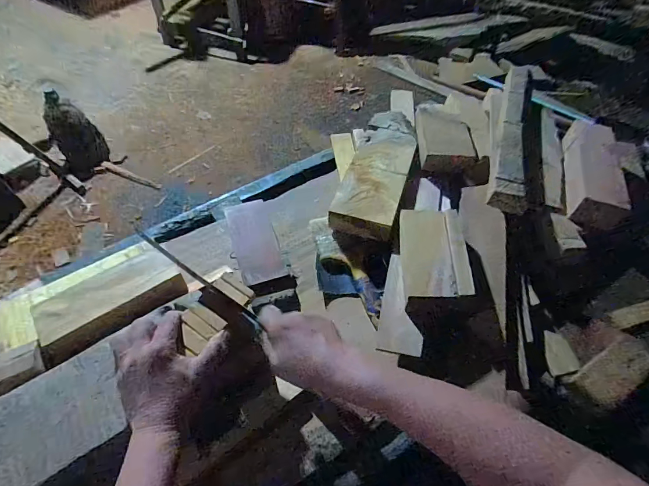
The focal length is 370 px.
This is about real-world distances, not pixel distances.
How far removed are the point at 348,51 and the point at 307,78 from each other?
45.4 centimetres

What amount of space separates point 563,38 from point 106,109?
2.705m

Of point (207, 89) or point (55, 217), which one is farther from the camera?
point (207, 89)

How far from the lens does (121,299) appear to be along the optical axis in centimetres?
51.2

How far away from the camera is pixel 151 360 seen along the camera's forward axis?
14.41 inches

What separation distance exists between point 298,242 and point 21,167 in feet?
5.502

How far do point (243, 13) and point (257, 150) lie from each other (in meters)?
1.070

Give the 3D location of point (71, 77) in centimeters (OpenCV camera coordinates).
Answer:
(-157.7, -103.3, 232.7)

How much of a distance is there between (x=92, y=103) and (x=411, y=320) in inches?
94.24

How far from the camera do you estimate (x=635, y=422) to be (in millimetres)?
412

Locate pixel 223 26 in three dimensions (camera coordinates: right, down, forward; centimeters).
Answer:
(-65.0, -139.5, 240.0)

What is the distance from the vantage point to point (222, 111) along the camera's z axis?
81.66 inches

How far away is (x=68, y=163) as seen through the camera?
1694mm

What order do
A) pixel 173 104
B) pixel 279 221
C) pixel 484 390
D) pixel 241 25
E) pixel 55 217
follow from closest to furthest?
pixel 484 390
pixel 279 221
pixel 55 217
pixel 173 104
pixel 241 25

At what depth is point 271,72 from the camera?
237.2cm

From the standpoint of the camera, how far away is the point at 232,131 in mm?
1986

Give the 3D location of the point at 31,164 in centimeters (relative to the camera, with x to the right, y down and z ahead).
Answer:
(-130.7, -34.9, 166.1)

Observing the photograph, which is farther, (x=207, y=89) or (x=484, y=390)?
(x=207, y=89)

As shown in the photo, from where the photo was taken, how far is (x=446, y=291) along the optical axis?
18.67 inches

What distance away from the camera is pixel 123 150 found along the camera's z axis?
1.977 meters

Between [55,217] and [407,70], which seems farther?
[407,70]

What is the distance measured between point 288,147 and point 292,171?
3.928 ft

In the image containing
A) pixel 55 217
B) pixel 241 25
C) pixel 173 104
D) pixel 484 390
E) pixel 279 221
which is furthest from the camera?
pixel 241 25
